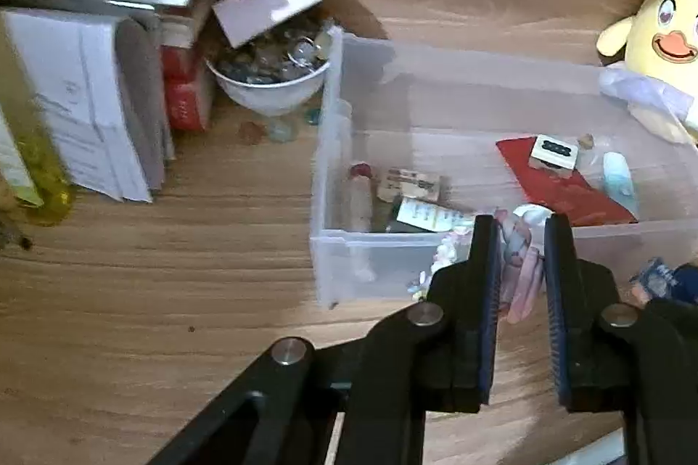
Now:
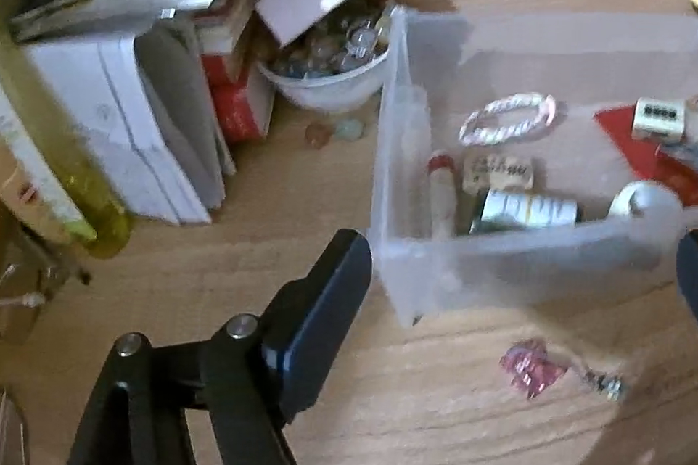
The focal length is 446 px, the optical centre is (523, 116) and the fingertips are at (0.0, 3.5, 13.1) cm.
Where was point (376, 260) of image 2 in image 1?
[313, 247]
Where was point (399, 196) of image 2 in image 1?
[330, 195]
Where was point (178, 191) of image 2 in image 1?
[127, 170]
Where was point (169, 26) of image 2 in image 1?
[139, 16]
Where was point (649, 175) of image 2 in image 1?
[539, 200]
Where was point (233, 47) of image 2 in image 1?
[191, 44]
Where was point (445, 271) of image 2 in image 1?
[363, 264]
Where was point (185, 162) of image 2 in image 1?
[138, 144]
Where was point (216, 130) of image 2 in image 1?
[163, 117]
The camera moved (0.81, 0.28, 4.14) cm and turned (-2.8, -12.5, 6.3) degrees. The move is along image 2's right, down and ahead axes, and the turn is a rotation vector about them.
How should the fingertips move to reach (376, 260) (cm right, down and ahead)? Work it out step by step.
Match in image 1: (313, 247)
Lens distortion: too large to triangulate
Estimated depth ≈ 14.6 cm
Right of the camera ≈ -5.2 cm
Down from the camera ≈ 5.1 cm
Offset = (right, down, depth) - fingertips = (-5.2, 5.1, 14.6) - (0.0, 3.5, 13.1) = (-5.2, 1.6, 1.5) cm
Between the fingers? no
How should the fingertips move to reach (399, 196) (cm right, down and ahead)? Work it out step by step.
Match in image 1: (330, 195)
Lens distortion: too large to triangulate
Estimated depth ≈ 18.0 cm
Right of the camera ≈ -5.2 cm
Down from the camera ≈ 3.4 cm
Offset = (right, down, depth) - fingertips = (-5.2, 3.4, 18.0) - (0.0, 3.5, 13.1) = (-5.2, -0.1, 4.9) cm
Between the fingers? no
